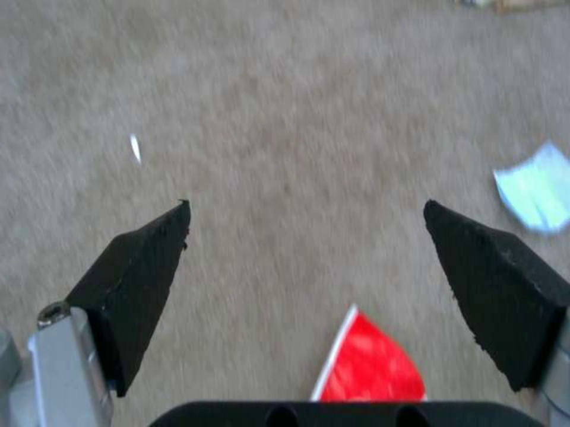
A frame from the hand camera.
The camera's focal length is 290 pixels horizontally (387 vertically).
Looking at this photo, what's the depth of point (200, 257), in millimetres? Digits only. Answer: 351
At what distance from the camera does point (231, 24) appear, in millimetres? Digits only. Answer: 510
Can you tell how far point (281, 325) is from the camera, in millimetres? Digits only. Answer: 335
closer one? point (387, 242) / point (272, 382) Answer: point (272, 382)
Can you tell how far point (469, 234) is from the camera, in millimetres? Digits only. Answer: 98
